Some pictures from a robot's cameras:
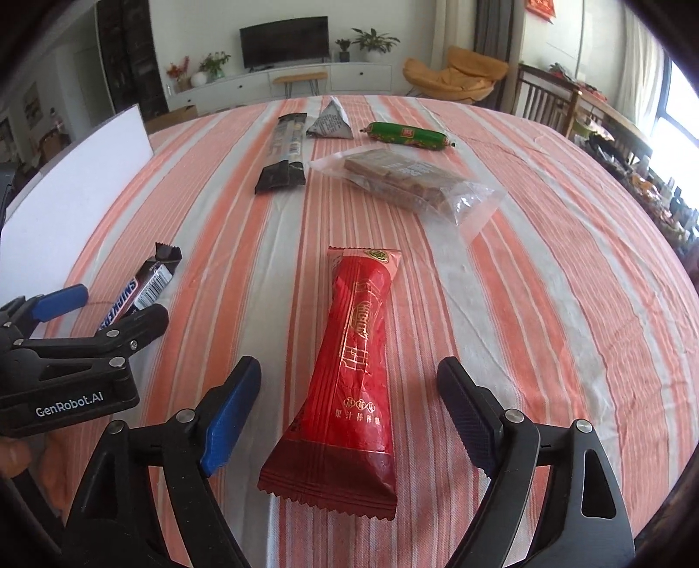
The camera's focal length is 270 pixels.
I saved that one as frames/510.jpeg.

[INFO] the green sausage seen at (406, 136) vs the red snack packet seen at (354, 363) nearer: The red snack packet
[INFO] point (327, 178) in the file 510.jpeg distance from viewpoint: 0.227 m
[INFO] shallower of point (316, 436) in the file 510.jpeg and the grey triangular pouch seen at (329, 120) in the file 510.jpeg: Point (316, 436) in the file 510.jpeg
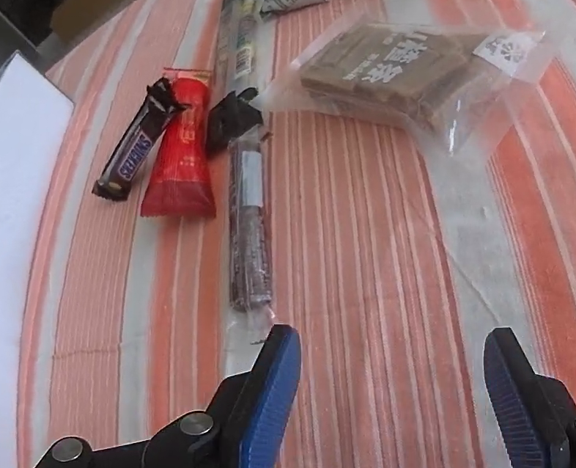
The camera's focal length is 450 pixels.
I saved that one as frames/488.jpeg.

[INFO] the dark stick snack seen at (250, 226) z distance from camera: 0.222 m
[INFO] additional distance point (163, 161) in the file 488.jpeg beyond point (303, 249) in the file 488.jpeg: 0.049 m
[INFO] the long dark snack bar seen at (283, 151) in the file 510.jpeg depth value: 0.240 m
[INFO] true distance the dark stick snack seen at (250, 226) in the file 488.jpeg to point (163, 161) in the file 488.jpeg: 0.076 m
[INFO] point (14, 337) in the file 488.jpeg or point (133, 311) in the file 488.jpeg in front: Point (133, 311) in the file 488.jpeg
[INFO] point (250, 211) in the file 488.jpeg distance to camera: 0.233 m
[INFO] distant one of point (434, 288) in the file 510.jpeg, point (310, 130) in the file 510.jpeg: Point (310, 130) in the file 510.jpeg
